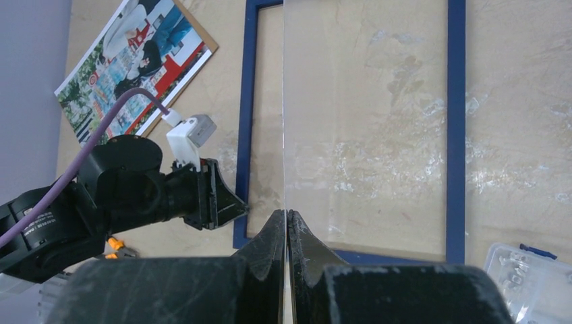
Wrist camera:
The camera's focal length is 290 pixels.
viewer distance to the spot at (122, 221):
33.7 centimetres
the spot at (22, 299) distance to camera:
68.7 centimetres
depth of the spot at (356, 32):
44.8 centimetres
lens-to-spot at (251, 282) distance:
4.1 centimetres
